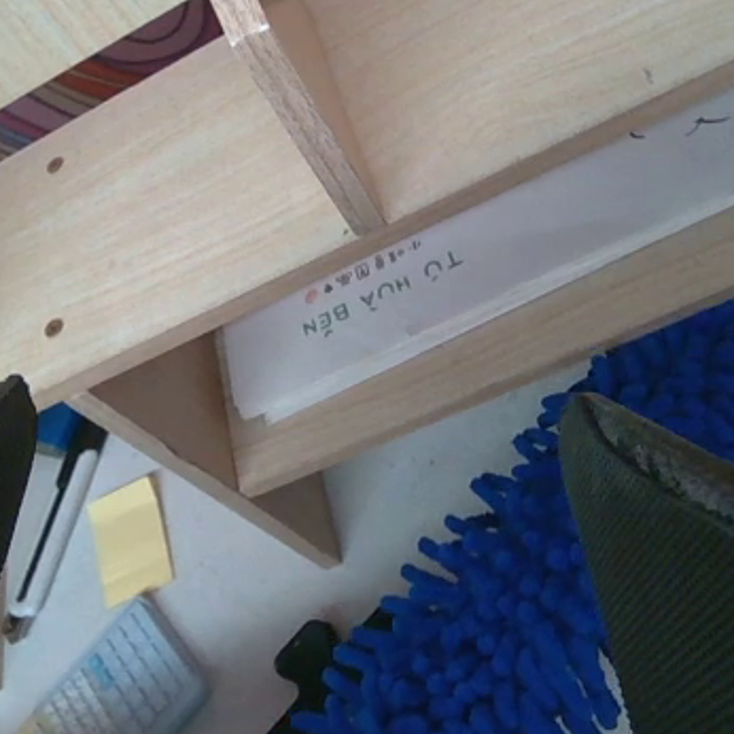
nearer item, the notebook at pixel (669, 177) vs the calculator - the notebook
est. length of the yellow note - 7.4 cm
